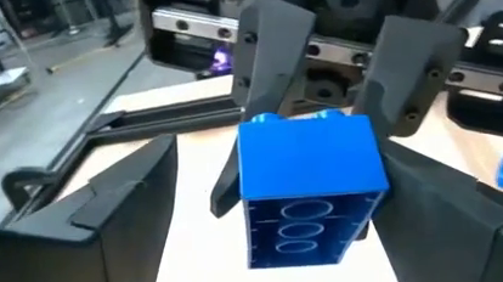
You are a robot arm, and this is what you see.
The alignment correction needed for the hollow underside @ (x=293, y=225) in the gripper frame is 6mm right and 13mm down.
